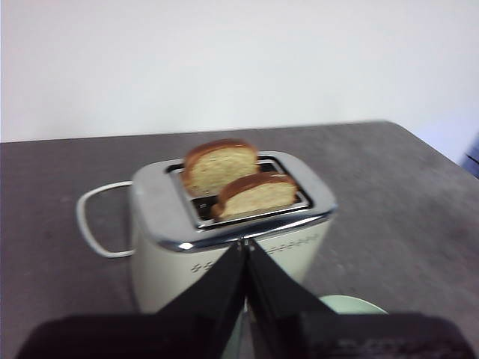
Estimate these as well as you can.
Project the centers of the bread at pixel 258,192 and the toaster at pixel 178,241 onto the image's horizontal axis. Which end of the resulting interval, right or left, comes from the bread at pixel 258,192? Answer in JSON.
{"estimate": "right"}

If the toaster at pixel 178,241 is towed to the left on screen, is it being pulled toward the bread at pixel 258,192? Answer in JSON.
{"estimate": "no"}

